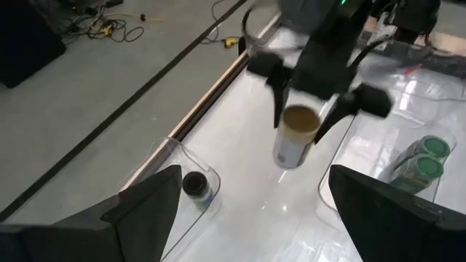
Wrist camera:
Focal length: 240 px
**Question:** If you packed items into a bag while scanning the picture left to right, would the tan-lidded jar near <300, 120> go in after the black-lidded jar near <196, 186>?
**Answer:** yes

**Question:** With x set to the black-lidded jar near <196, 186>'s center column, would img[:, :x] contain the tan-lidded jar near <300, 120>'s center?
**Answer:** no

